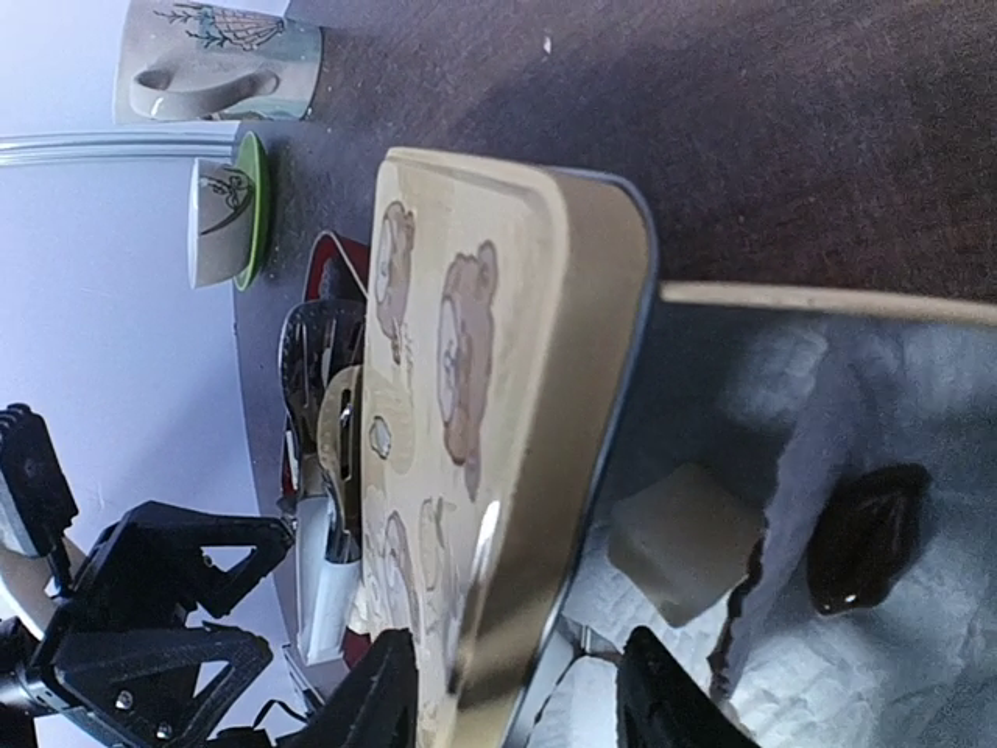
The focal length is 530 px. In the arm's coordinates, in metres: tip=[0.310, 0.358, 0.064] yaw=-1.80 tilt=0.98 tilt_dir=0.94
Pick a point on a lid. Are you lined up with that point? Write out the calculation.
Lid: at (454, 359)
Spot straight below the gripper: (514, 653)
Gap right in the picture: about -0.009 m
Gap up in the picture: about 0.056 m
Picture right, in the arm's axes = (cos(yaw), sin(yaw)) = (cos(-1.80), sin(-1.80)) = (-0.227, -0.974)
Picture up, in the arm's axes = (-sin(yaw), cos(yaw)) = (0.974, -0.227)
Move = gap right * picture right + gap up * picture up = -0.009 * (-0.227, -0.974) + 0.056 * (0.974, -0.227) = (0.057, -0.004) m
Goal = tip + move = (0.310, 0.358) + (0.057, -0.004) = (0.367, 0.354) m
Length of the move = sqrt(0.057^2 + (-0.004)^2) = 0.057 m
Lined up (within 0.02 m)? 0.057 >= 0.02, so no
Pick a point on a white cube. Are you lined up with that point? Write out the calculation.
White cube: at (678, 538)
Spot straight below the gripper: (514, 653)
Gap right in the picture: about 0.014 m
Gap up in the picture: about 0.022 m
Picture right, in the arm's axes = (cos(yaw), sin(yaw)) = (cos(-1.80), sin(-1.80)) = (-0.227, -0.974)
Picture up, in the arm's axes = (-sin(yaw), cos(yaw)) = (0.974, -0.227)
Move = gap right * picture right + gap up * picture up = 0.014 * (-0.227, -0.974) + 0.022 * (0.974, -0.227) = (0.018, -0.019) m
Goal = tip + move = (0.310, 0.358) + (0.018, -0.019) = (0.328, 0.339) m
Length of the move = sqrt(0.018^2 + (-0.019)^2) = 0.026 m
Lined up (within 0.02 m)? 0.026 >= 0.02, so no
